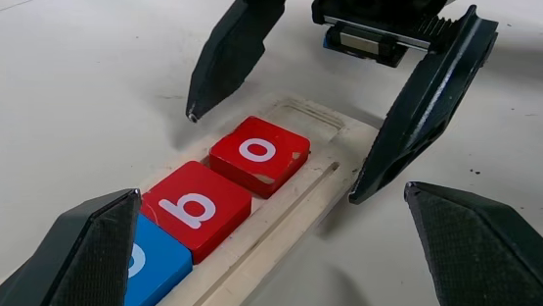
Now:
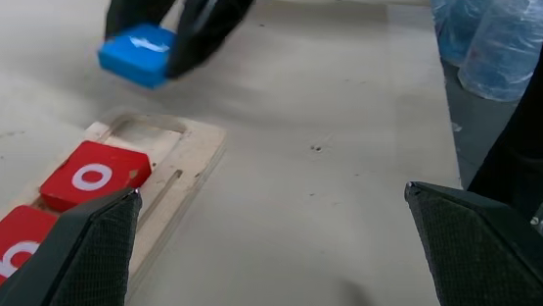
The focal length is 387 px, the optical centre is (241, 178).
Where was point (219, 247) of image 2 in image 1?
[372, 245]
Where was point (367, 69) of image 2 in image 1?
[542, 101]
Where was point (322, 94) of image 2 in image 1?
[488, 118]
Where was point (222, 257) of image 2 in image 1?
[374, 255]
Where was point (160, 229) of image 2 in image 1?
[316, 214]
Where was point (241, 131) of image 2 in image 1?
hidden
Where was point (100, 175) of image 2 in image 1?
[264, 149]
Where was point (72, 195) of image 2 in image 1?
[239, 162]
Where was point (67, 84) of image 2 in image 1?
hidden
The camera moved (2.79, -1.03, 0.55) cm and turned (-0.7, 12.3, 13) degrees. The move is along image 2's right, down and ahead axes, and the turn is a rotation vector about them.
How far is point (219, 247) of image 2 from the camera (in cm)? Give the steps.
Match in image 1: (372, 245)
Lens distortion: small
With the camera's turn undone = (372, 245) rotated by (0.7, -12.3, -13) degrees = (295, 216)
Shift in x = 295 - 219 = 76 px
Pixels from centre = 295 - 241 = 54 px
Depth = (focal length · move right - pixels from centre · move ahead) / shift = (387 · 2.79 - 54 · 0.55) / 76 = (1079.73 - 29.7) / 76 = 1050.03 / 76 = 13.8 cm
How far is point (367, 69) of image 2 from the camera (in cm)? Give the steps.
Match in image 1: (542, 101)
Lens distortion: too large to triangulate
Depth by eye ≈ 23.0 cm
